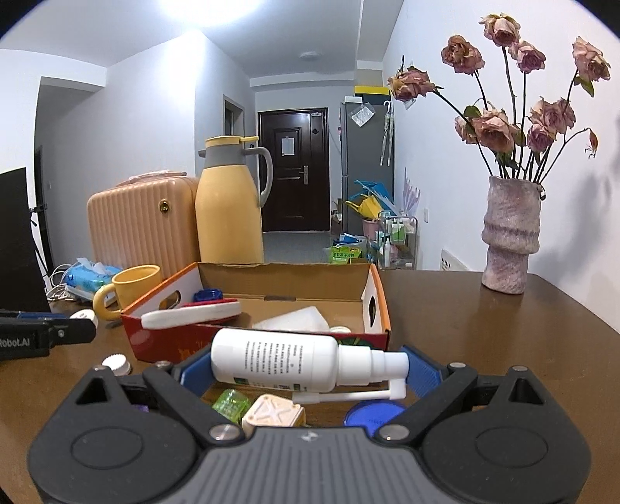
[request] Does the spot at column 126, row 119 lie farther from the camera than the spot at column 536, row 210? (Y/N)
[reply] Y
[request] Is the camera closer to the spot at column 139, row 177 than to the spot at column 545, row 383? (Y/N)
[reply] N
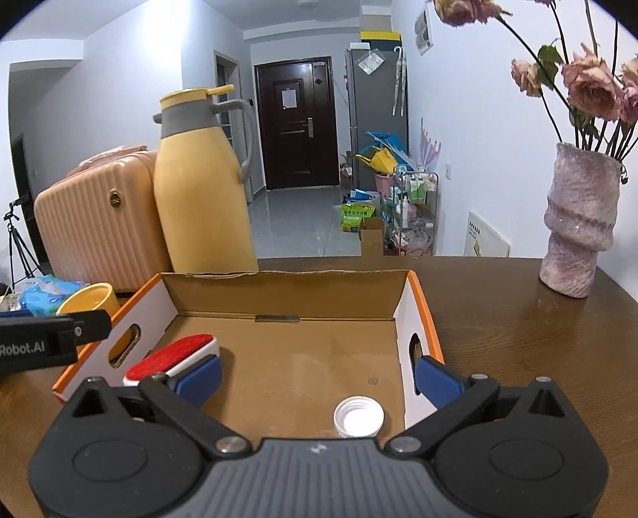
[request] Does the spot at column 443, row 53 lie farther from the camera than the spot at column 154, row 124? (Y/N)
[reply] N
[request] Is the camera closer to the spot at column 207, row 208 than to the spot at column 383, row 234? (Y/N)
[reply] Y
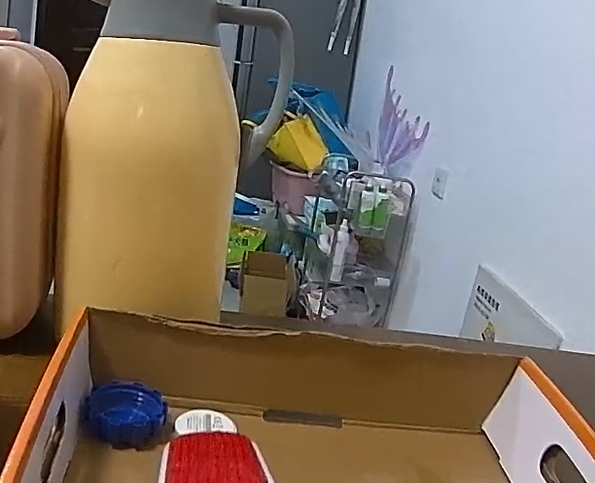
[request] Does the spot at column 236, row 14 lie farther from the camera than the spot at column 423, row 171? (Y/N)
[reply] N
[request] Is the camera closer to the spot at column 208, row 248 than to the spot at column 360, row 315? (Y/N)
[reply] Y
